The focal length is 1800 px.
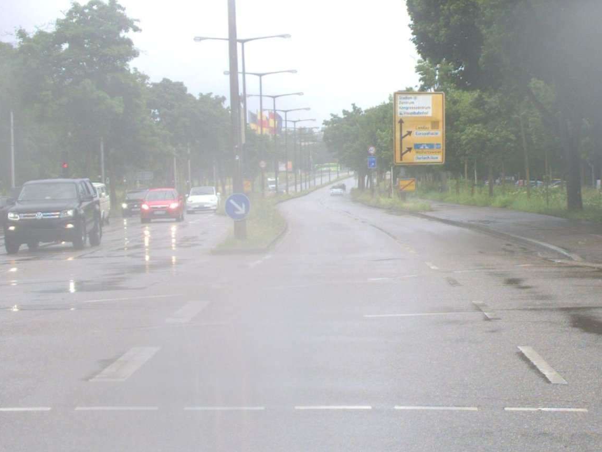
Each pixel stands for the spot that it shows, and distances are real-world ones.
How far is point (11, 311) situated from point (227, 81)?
19064mm

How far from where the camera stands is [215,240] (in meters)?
39.7

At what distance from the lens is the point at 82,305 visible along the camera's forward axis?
21245 mm

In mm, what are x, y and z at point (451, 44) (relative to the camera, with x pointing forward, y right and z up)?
(65563, 5505, 6593)

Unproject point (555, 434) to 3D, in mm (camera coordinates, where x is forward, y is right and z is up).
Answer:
(10874, 1546, -1260)

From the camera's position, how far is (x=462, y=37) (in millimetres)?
62392

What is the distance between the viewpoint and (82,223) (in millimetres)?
44901

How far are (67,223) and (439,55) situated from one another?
80.9ft

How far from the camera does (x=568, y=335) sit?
16902 mm

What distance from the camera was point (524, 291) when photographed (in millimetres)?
23281

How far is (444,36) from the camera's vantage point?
65.3 metres

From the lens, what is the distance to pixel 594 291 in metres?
23.1

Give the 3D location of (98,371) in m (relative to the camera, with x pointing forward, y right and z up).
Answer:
(14.26, -1.60, -1.14)

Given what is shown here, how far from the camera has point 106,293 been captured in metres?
23.8
